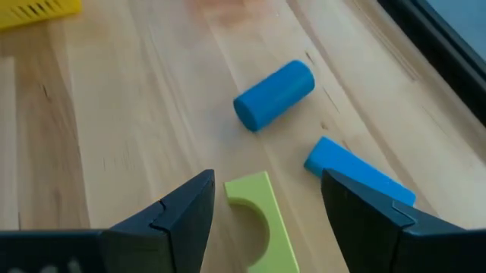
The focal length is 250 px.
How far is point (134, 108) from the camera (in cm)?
20.7
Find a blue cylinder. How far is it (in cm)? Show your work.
Position in the image: (275, 94)
Opposite edges: (239, 119), (311, 71)
Size in pixels = √((311 − 239)² + (119 − 71)²) = 87 px
Real size ≈ 6.8 cm
Distance from the camera = focal length × real size ÷ size in pixels = 250 × 6.8 ÷ 87 = 19.5 cm
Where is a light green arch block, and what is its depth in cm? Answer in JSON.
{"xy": [276, 226], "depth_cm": 14.4}
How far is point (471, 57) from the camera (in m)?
0.22
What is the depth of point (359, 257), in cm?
7.7
